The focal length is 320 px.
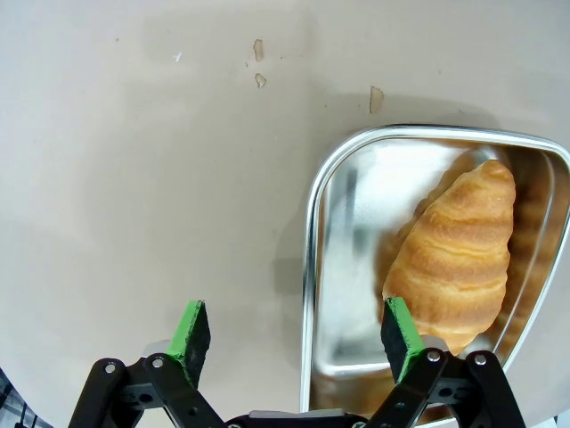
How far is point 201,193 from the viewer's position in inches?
6.24

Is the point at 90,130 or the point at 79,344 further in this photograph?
the point at 79,344

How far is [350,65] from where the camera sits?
13.2cm

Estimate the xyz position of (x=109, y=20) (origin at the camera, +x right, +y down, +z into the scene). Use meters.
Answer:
(-0.086, -0.097, 0.121)

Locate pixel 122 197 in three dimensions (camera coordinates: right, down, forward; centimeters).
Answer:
(-8.8, -1.1, 16.0)

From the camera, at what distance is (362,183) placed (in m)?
0.151

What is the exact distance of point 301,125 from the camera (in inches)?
5.69

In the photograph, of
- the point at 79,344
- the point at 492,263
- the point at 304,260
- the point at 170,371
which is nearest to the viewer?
the point at 170,371

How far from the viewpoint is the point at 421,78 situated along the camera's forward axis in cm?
13.3

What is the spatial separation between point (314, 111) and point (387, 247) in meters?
0.080

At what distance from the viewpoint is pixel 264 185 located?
0.514 feet

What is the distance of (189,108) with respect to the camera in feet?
0.464

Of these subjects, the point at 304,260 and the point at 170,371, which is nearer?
the point at 170,371

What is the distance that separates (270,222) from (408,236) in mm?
72

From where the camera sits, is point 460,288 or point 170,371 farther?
point 460,288

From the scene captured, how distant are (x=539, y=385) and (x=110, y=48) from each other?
0.471 m

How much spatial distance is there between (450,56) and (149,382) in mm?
183

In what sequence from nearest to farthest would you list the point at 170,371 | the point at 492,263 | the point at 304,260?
the point at 170,371, the point at 492,263, the point at 304,260

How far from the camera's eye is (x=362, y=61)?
13.2 cm

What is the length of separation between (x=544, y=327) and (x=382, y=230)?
0.650 ft

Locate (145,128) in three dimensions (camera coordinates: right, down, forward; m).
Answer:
(-0.068, -0.044, 0.145)

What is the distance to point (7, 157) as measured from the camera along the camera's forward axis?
5.84 inches

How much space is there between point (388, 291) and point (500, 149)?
0.319 ft
